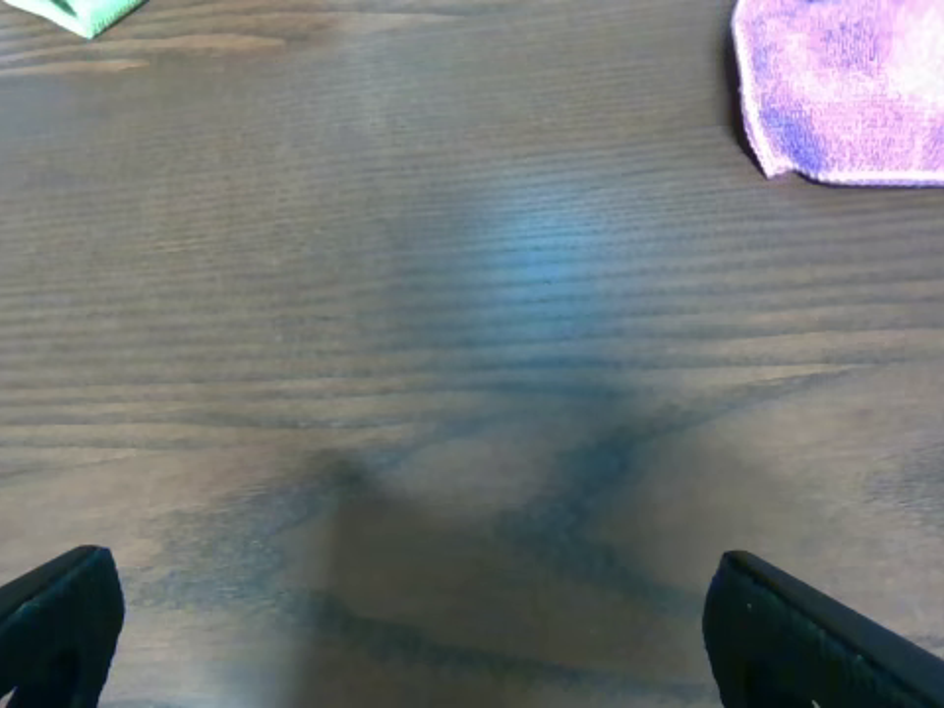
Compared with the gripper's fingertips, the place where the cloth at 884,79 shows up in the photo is higher.
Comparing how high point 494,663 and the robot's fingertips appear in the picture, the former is lower.
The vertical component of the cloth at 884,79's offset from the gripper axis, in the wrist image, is 0.061 metres up.
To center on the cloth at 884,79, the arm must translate right.
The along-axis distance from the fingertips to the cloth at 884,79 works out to 0.176 metres.
